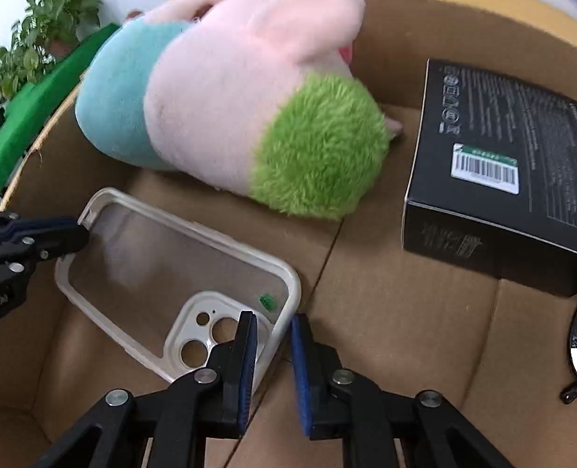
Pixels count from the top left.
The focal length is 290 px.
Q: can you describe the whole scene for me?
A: we're looking down into a brown cardboard box with a pastel plush toy, a black carton with a barcode sticker and a clear phone case inside. black gripper fingers reach in from the bottom, and another black mechanical part comes in from the left. there's a green surface and some leaves outside the box at the top left.
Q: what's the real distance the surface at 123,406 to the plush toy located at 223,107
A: As the crow flies, the surface at 123,406 to the plush toy located at 223,107 is 10.6 centimeters.
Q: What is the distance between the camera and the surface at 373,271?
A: Measured from the camera, the surface at 373,271 is 13.2 centimeters away.
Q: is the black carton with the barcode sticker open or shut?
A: it's shut
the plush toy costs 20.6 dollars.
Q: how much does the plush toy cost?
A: the plush toy costs 20.6 dollars.
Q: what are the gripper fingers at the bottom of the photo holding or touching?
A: they're at the edge of a clear phone case with a whitish rim.
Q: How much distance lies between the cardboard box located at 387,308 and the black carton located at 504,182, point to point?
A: The actual distance between the cardboard box located at 387,308 and the black carton located at 504,182 is close to 7.6 centimeters.
